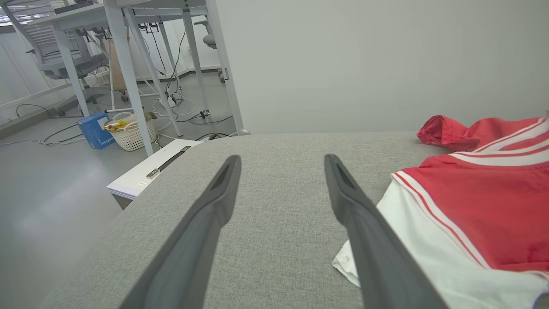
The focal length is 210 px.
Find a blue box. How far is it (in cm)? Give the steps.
Location: (100, 137)
Endpoints: (90, 115), (105, 146)
Apparent span = √((105 - 90)² + (146 - 115)²) = 34 px
Real span ≈ 20.7 cm
Distance = focal length × real span / apparent span = 210 × 20.7 / 34 = 127.9 cm
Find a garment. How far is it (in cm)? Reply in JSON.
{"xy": [464, 204], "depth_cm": 20.1}
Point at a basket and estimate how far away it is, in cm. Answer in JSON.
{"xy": [126, 135], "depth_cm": 119.6}
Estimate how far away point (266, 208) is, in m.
0.262
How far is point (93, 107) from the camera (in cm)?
214.2
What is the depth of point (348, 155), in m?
0.331
